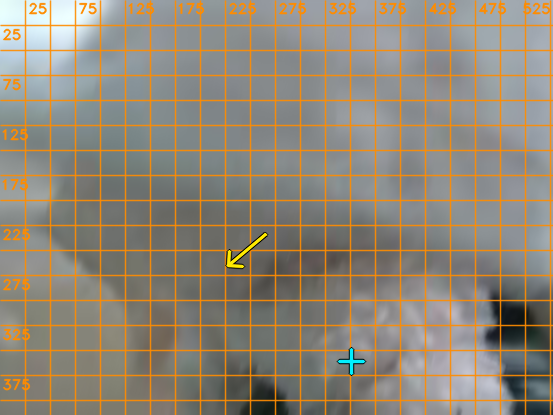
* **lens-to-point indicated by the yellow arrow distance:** 0.06 m.
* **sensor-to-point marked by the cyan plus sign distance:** 0.06 m.
